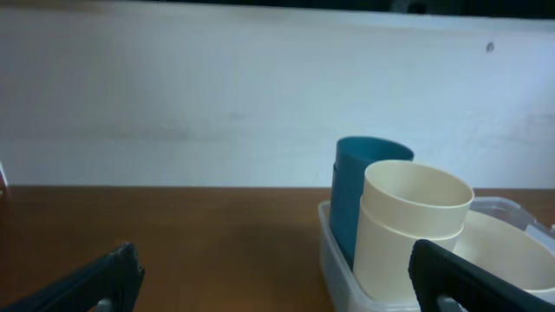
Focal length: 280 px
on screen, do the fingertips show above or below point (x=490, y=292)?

above

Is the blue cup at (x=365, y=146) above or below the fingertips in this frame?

above

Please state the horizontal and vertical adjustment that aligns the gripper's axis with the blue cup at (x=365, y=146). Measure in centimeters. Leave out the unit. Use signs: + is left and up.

(-11.9, -8.4)

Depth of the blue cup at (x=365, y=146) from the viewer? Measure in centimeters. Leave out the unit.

38.2

